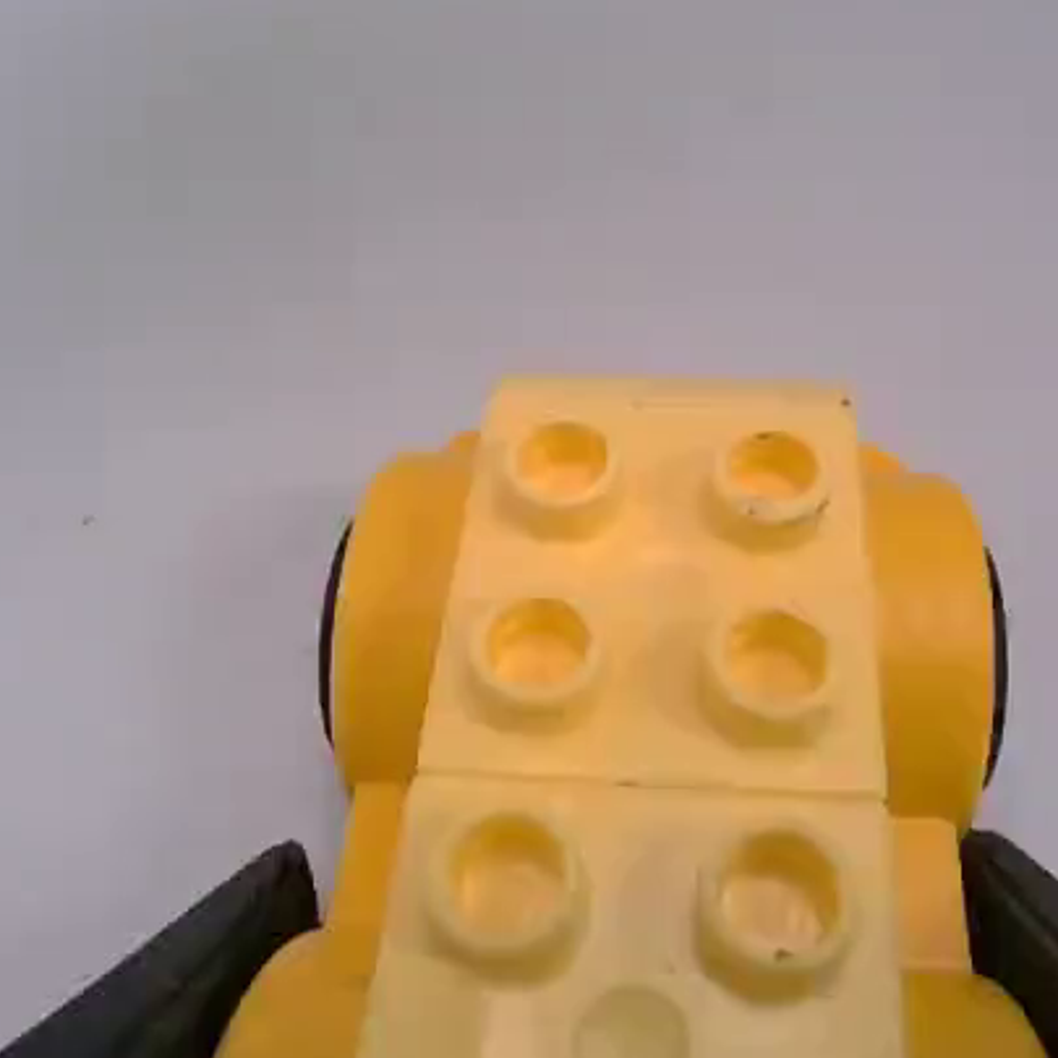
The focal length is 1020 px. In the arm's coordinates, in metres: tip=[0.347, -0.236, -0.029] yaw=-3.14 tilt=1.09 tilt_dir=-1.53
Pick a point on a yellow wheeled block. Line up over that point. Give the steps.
Yellow wheeled block: pixel (662, 735)
Going straight down, the gripper lands at: (633, 894)
Gap right in the image ≈ 0.004 m
Gap up in the image ≈ 0.002 m
Image right, in the arm's axes = (cos(yaw), sin(yaw)) = (cos(-3.14), sin(-3.14)) = (-1.000, -0.002)
Image up, in the arm's axes = (-sin(yaw), cos(yaw)) = (0.002, -1.000)
Move = gap right × image right + gap up × image up = 0.004 × (-1.000, -0.002) + 0.002 × (0.002, -1.000) = (-0.004, -0.002) m
Goal = tip + move = (0.347, -0.236) + (-0.004, -0.002) = (0.343, -0.238) m
Distance to move = √((-0.004)² + (-0.002)²) = 0.004 m
Already lined up (within 0.02 m)? 0.004 < 0.02, so yes
